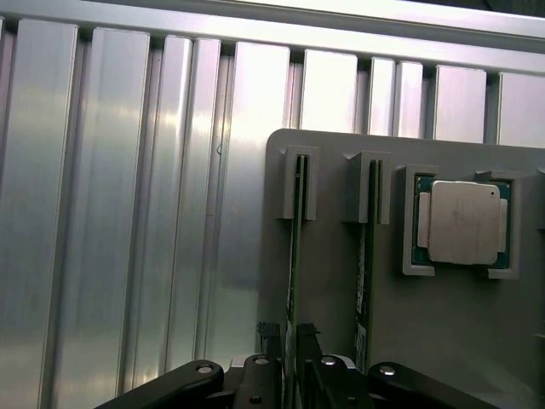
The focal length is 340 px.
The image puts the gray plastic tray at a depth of 18.6 cm.
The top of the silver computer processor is 2.1 cm above the work surface.
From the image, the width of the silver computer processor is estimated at 3.9 cm.
